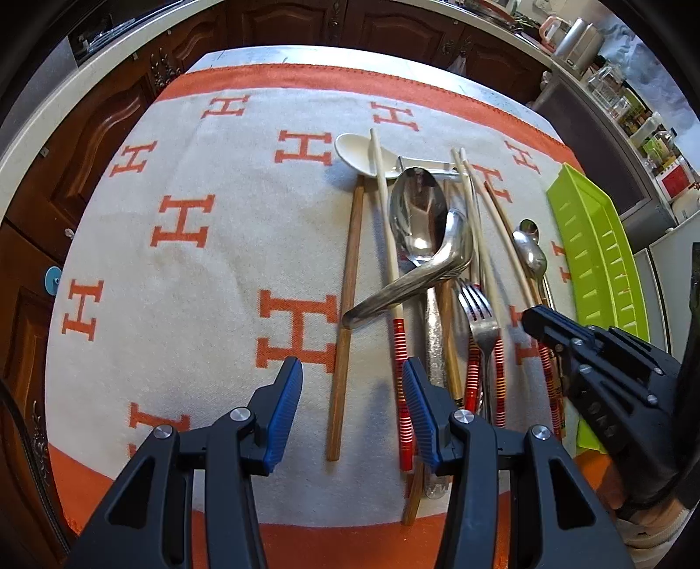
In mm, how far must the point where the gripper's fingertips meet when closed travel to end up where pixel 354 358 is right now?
20

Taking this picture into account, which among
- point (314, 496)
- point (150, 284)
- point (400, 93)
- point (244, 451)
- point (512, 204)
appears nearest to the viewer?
point (244, 451)

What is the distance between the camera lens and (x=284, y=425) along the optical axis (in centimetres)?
8.1

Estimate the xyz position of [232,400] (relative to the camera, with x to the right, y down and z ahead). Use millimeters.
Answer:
(-65, 57, 132)

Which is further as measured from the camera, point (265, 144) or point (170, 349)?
point (265, 144)

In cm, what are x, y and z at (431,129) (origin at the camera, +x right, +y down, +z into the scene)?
(8.6, -17.4, 23.2)

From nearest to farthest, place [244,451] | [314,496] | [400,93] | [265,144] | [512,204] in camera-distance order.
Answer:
[244,451], [314,496], [265,144], [512,204], [400,93]

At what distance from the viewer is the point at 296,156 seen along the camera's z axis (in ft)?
0.627

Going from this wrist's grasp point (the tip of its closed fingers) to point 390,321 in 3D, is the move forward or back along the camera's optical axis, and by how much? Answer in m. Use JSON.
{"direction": "forward", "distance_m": 0.030}

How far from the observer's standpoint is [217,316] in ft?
0.476

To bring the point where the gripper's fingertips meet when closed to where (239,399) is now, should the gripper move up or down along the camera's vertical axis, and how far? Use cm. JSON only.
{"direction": "down", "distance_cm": 2.2}

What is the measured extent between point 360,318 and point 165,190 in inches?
7.17

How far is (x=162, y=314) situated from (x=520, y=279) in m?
0.264

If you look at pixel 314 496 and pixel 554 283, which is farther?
pixel 554 283

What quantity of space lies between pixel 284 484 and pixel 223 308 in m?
0.109

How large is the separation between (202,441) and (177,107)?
0.328 metres

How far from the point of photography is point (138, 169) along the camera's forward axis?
0.553ft

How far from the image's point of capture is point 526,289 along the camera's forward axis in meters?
0.186

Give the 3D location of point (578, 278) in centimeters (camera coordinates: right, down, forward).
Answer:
(22.6, -1.8, 19.2)

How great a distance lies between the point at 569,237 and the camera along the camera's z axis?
0.205 m

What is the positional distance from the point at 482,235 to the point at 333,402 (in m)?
0.169

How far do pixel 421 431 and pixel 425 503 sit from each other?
98 mm

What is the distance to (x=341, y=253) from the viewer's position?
0.170 meters

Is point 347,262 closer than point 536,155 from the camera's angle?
Yes

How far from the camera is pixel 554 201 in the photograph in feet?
0.738

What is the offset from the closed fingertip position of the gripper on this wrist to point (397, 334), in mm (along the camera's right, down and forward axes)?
(28, -14, 19)

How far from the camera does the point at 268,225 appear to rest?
168 millimetres
